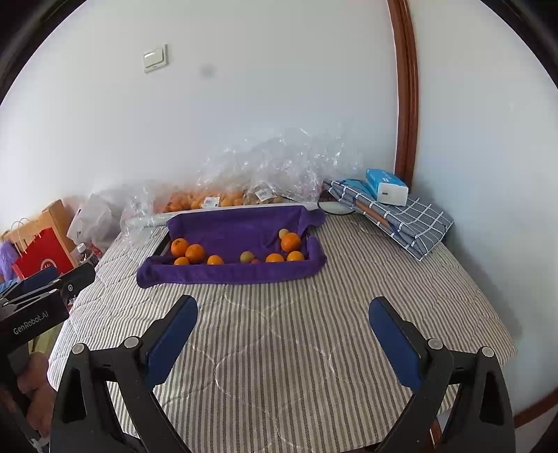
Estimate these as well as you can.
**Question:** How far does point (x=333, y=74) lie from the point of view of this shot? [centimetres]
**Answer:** 53.2 centimetres

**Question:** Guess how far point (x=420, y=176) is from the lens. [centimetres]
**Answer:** 60.4 centimetres

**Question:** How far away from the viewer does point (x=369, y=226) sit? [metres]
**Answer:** 0.500 metres

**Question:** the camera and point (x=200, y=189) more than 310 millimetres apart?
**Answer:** yep

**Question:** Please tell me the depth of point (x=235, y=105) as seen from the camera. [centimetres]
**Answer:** 57.2 centimetres

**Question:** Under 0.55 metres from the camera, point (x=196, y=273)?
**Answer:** yep

